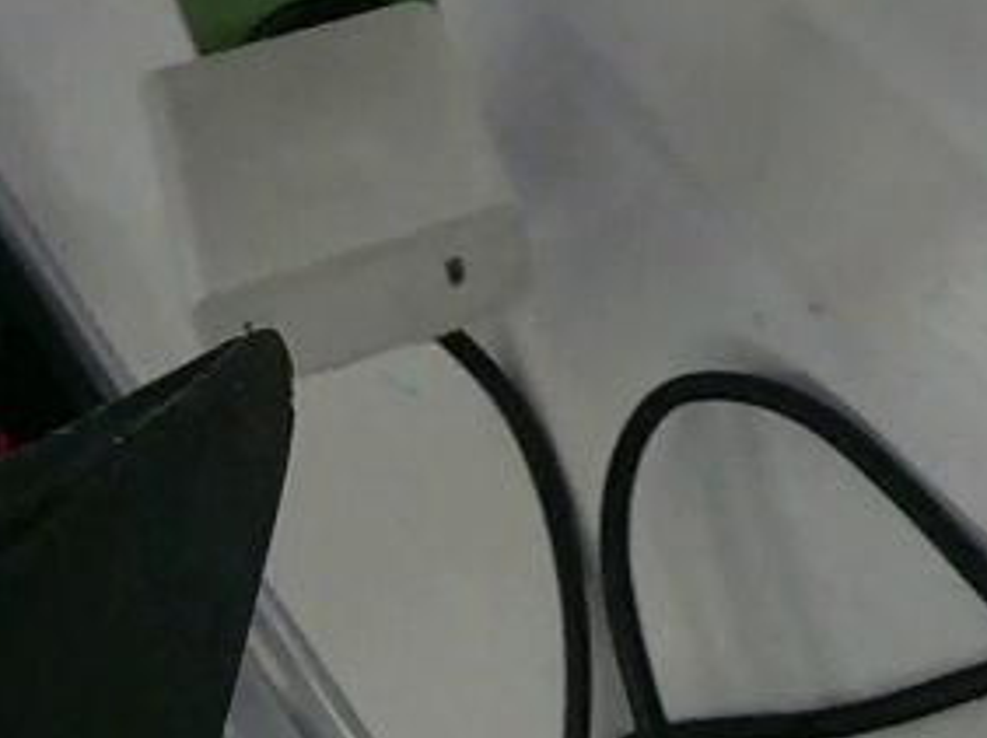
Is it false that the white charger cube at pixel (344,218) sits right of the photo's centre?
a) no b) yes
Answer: b
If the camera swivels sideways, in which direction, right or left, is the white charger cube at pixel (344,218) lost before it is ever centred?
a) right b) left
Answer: a
